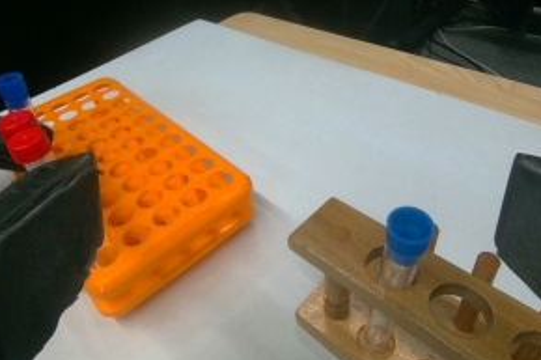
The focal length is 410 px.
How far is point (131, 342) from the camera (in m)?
0.251
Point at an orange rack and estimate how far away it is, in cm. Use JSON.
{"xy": [176, 193], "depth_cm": 28.0}
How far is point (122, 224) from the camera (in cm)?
27.6
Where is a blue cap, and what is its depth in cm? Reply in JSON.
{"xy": [409, 224], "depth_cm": 14.7}
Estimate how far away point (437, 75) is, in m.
0.480
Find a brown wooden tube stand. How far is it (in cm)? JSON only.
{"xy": [465, 327], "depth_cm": 16.4}
